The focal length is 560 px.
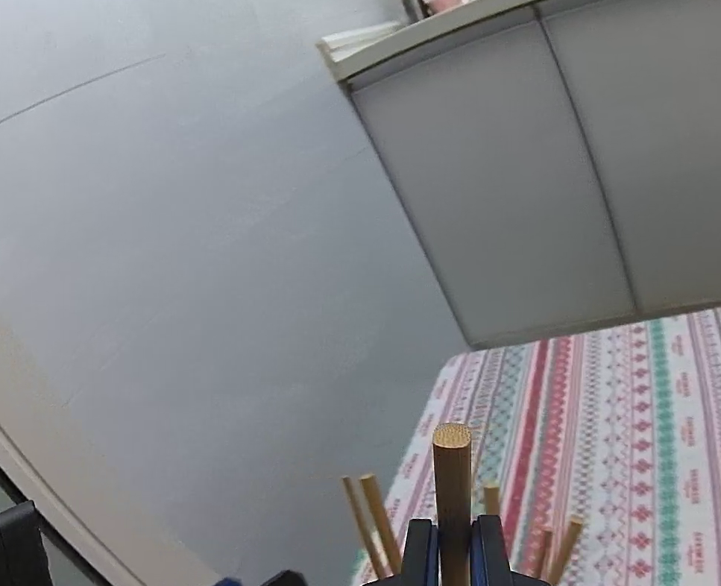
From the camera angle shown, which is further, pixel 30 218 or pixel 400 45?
pixel 400 45

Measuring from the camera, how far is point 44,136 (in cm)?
53.9

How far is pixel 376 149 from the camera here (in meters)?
1.085

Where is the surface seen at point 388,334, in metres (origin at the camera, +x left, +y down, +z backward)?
(-0.049, 0.074, -0.992)

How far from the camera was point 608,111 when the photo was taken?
855 millimetres

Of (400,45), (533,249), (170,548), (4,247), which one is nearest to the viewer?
(170,548)

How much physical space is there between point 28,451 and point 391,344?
71.0 centimetres

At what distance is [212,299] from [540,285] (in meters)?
0.675

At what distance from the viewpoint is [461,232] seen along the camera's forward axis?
1.104 meters

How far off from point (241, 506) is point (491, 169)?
2.389 ft

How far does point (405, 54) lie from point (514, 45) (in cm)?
19.9

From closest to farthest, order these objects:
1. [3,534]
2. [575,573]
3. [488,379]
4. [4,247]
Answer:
[3,534], [575,573], [4,247], [488,379]

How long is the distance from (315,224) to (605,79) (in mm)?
541

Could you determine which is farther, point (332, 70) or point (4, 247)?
point (332, 70)

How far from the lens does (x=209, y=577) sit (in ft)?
1.473

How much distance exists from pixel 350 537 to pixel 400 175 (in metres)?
0.686

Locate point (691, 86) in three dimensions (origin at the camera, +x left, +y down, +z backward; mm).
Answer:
(-524, -369, -763)

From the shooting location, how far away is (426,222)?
1126mm

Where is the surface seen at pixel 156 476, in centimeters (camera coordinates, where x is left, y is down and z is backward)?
(23.2, 19.2, -56.4)

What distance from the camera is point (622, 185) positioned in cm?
90.8

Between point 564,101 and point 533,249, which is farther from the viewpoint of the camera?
point 533,249

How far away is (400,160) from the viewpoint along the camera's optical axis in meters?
1.078

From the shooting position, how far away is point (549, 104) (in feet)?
2.935
